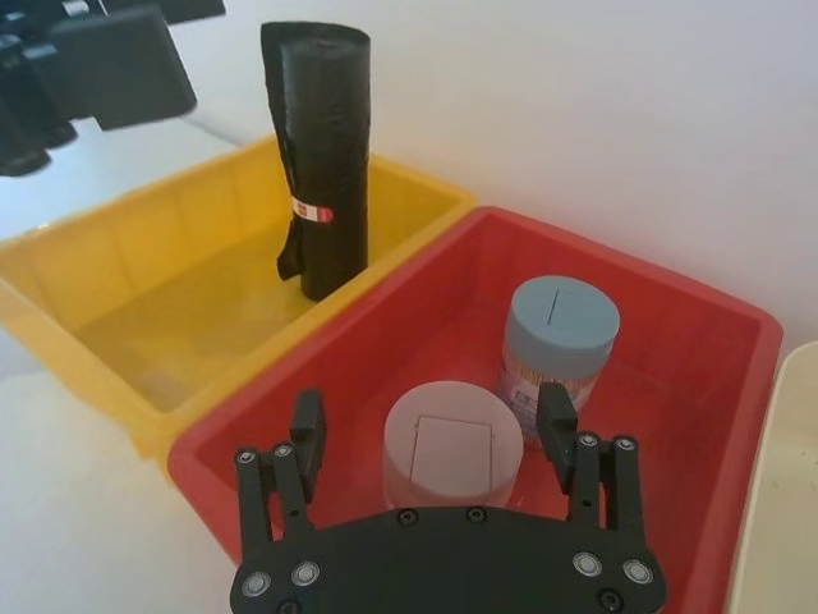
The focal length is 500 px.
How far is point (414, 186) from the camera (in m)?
0.347
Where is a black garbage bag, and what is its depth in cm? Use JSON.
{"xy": [316, 63], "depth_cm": 23.5}
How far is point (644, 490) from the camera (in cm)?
25.2
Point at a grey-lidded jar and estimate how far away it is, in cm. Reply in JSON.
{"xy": [564, 320], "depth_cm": 22.3}
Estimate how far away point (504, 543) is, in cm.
10.8
